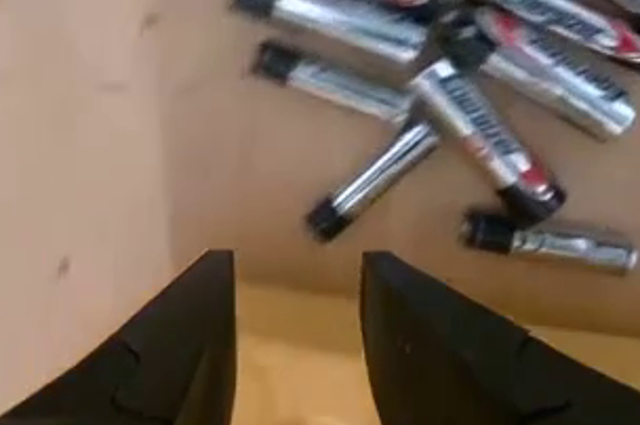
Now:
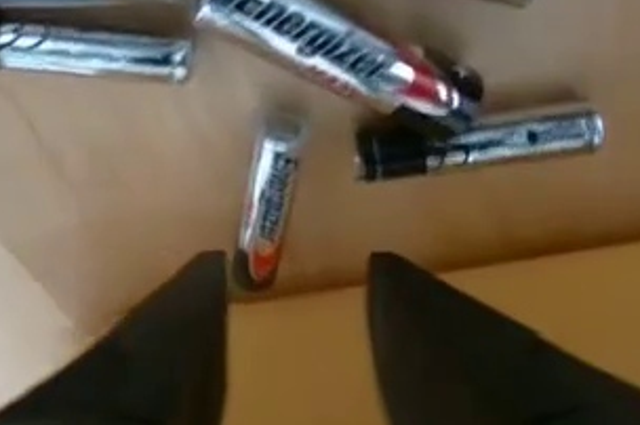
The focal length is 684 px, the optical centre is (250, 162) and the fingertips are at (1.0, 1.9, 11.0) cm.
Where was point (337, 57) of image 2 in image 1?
[487, 135]
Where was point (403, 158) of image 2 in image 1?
[497, 233]
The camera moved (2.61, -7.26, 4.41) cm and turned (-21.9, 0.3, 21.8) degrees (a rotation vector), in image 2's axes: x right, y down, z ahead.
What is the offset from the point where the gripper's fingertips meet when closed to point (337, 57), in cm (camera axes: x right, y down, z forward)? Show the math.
Match in image 1: (487, 135)
Lens distortion: small
With the camera's turn undone = (487, 135) rotated by (21.9, -0.3, -21.8) degrees = (428, -239)
Disparity in y = -239 − 57 = -296 px
Pixels from centre = -239 − 162 = -401 px
Depth = (focal length × move down − pixels from centre × move ahead) ÷ disparity = (684 × (-7.26) − (-401) × 4.41) ÷ (-296) = (-4965.84 − (-1768.41)) ÷ (-296) = -3197.43 ÷ (-296) = 10.8 cm
Right of the camera = (x − centre x) × depth ÷ focal length = (337 − 250) × 10.8 ÷ 684 = 1.4 cm
Down from the camera = (y − centre y) × depth ÷ focal length = (57 − 162) × 10.8 ÷ 684 = -1.7 cm
From the fingertips = (right, down, depth) − fingertips = (1.4, -1.7, 10.8) − (1.0, 1.9, 11.0) = (0.4, -3.6, -0.2) cm
Is that point where the fingertips would close? no
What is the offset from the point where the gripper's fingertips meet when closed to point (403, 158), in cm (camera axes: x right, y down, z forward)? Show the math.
Match in image 1: (497, 233)
Lens distortion: small
With the camera's turn undone = (497, 233) rotated by (21.9, -0.3, -21.8) degrees = (466, -132)
Disparity in y = -132 − 158 = -290 px
Pixels from centre = -132 − 162 = -294 px
Depth = (focal length × move down − pixels from centre × move ahead) ÷ disparity = (684 × (-7.26) − (-294) × 4.41) ÷ (-290) = (-4965.84 − (-1296.54)) ÷ (-290) = -3669.3 ÷ (-290) = 12.7 cm
Right of the camera = (x − centre x) × depth ÷ focal length = (403 − 250) × 12.7 ÷ 684 = 2.8 cm
Down from the camera = (y − centre y) × depth ÷ focal length = (158 − 162) × 12.7 ÷ 684 = -0.1 cm
From the fingertips = (right, down, depth) − fingertips = (2.8, -0.1, 12.7) − (1.0, 1.9, 11.0) = (1.8, -2.0, 1.7) cm
Is that point where the fingertips would close? no
